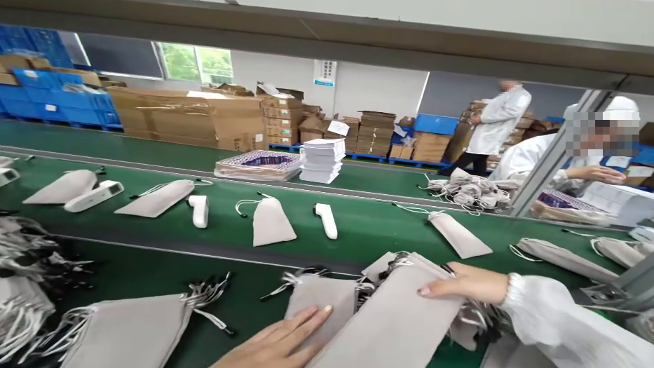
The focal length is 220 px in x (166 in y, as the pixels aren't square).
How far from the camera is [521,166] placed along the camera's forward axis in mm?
831

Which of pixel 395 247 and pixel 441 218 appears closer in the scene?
pixel 395 247

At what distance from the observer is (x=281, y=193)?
0.71m

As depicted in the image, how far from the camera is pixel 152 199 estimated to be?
586 millimetres

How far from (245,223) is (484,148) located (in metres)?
2.54

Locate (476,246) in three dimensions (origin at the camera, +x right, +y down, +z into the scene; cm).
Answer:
(32.5, 18.1, 42.8)

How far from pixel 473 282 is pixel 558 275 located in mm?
365

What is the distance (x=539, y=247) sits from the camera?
0.41 meters

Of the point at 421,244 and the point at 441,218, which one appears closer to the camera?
the point at 421,244

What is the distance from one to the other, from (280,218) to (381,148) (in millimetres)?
3067

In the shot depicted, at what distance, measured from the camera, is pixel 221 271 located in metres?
0.38

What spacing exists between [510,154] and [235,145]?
1401mm

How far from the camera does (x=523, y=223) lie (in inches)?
23.15

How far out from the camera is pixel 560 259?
1.250 feet

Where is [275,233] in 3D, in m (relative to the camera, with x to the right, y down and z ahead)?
(-0.105, 0.138, 0.476)

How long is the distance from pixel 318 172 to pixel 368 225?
12.72 inches

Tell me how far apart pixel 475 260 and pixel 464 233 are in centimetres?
7.7

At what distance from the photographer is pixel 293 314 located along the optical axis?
28.7 centimetres

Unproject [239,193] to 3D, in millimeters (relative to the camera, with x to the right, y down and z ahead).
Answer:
(-249, 39, 690)

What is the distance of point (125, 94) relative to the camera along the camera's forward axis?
1161 millimetres
